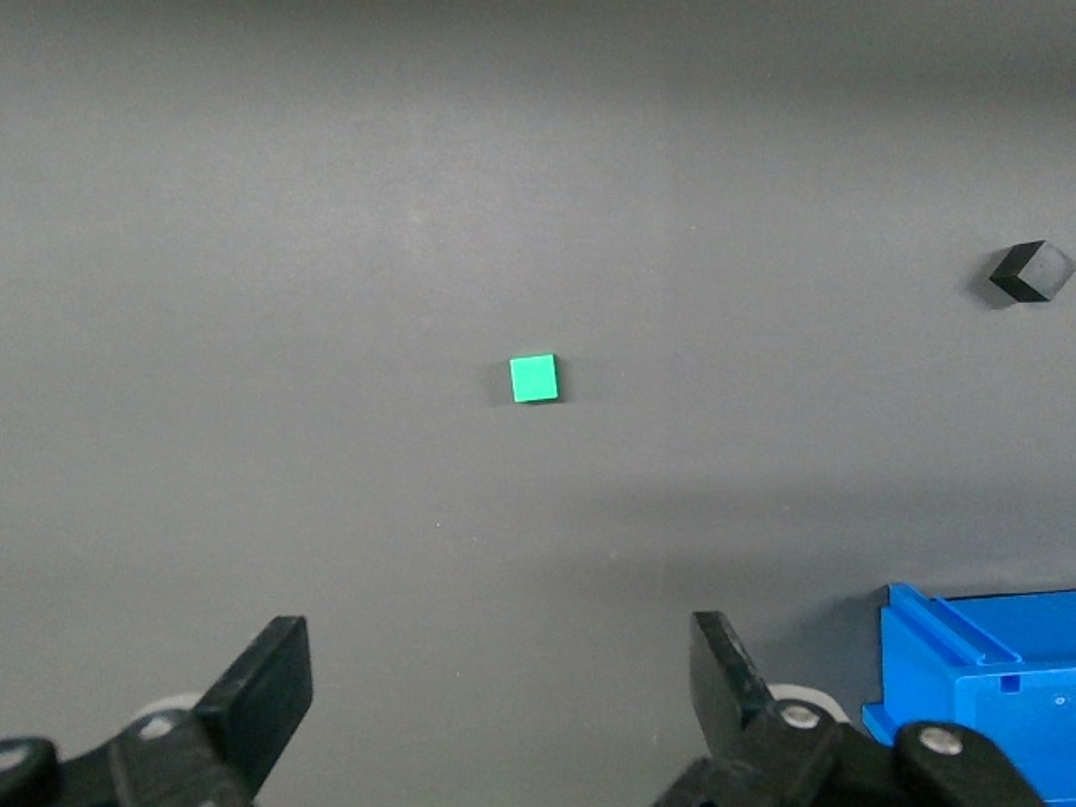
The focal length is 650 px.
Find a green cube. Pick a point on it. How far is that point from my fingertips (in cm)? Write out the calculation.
Where the fingertips would meet: pixel (502, 657), depth: about 16.4 cm
Green cube: pixel (532, 370), depth: about 54.1 cm
Ahead = object depth - fingertip depth = 54.1 - 16.4 = 37.7 cm
Right of the fingertips: about 0.1 cm
Down from the fingertips: about -9.5 cm
Distance = sqrt(ahead^2 + right^2 + down^2) = sqrt(37.7^2 + 0.1^2 + (-9.5)^2) = 38.9 cm
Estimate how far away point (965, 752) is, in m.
0.093
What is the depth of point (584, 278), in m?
0.554
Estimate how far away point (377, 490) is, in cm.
58.3
